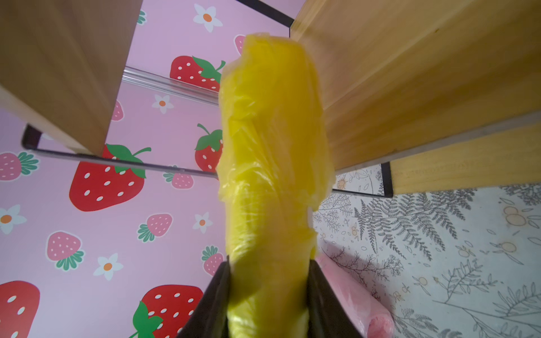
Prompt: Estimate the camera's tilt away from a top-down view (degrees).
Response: 66

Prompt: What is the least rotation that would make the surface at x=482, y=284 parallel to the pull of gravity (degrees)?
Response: 90

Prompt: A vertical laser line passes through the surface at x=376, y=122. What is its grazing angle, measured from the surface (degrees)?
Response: 89

